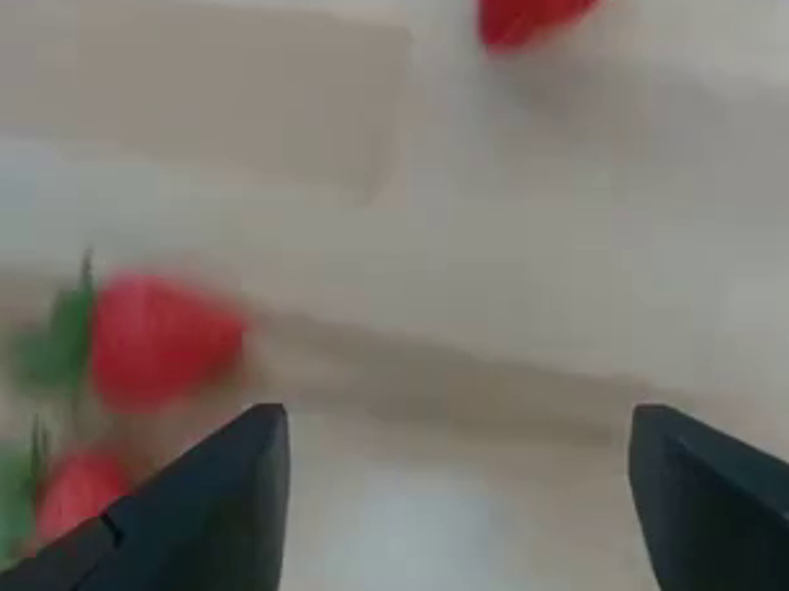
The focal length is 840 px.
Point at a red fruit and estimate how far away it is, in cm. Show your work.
Location: (168, 335)
Opposite edges: (91, 343), (242, 343)
Span in the image = 242 - 91 = 151 px
Physical span ≈ 3.4 cm
Distance from the camera = focal length * physical span / span in the image = 840 * 3.4 / 151 = 18.9 cm
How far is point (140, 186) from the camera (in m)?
0.212
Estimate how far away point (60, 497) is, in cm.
18.4
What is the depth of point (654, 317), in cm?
19.5
